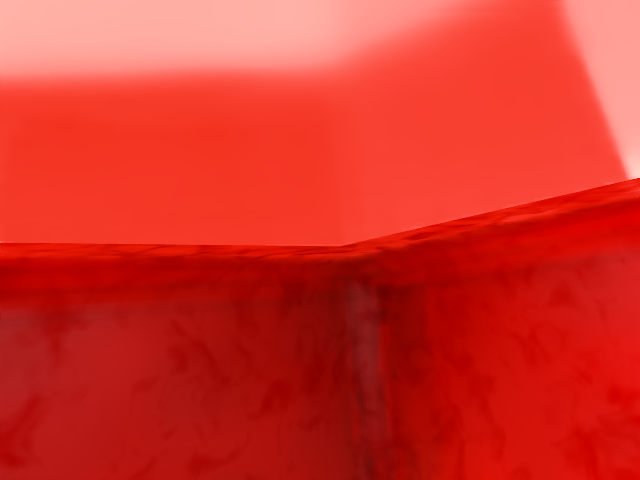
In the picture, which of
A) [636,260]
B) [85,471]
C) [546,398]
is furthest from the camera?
[546,398]

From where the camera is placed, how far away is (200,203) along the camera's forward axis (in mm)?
219

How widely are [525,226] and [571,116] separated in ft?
0.748

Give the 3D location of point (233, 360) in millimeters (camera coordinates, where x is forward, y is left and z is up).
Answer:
(407, 59, -82)

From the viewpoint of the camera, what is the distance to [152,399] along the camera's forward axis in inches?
14.21

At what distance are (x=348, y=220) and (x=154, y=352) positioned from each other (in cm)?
15.7

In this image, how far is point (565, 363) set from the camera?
1.251ft

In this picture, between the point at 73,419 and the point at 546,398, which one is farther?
the point at 546,398

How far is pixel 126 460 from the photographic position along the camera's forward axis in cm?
34.3

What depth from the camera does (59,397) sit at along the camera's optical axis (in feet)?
1.061

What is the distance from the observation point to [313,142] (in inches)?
6.31

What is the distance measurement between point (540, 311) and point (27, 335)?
1.013ft

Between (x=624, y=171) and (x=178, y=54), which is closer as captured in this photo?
(x=178, y=54)

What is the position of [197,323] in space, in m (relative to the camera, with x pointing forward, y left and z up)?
(0.392, 0.080, -0.055)

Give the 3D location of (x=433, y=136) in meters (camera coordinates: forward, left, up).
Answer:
(0.168, -0.032, 0.029)

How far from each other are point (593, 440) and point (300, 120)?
32.3 cm

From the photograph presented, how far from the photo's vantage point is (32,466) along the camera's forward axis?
1.011 ft

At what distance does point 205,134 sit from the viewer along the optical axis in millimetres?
144

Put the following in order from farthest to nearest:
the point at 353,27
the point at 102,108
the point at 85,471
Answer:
the point at 85,471, the point at 102,108, the point at 353,27

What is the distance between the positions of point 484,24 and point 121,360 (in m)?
0.307

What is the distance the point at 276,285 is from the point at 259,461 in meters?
0.122

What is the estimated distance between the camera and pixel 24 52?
9.5cm

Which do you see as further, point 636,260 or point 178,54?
point 636,260
